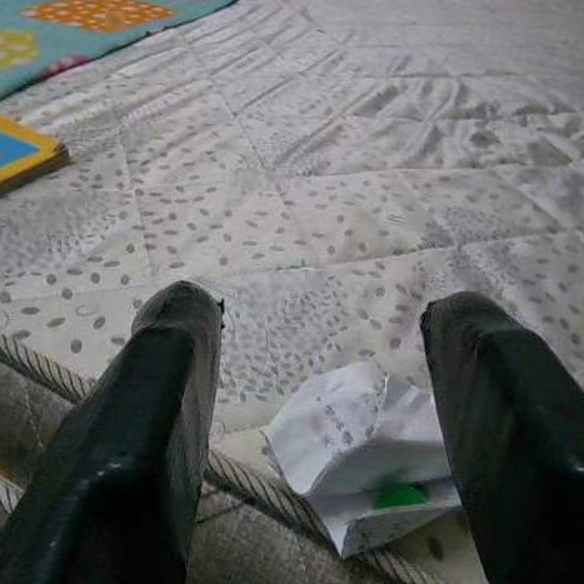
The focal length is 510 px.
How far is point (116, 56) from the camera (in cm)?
52.3
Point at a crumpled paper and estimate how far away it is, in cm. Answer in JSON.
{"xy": [365, 454], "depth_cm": 17.9}
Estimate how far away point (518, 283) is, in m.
0.317
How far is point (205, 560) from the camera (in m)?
0.205
